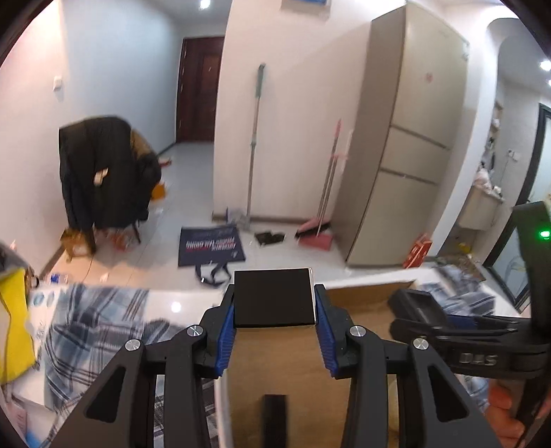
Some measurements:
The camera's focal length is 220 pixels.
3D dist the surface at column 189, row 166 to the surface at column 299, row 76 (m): 2.00
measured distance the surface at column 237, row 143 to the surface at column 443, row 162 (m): 1.36
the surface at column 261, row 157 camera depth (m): 1.43
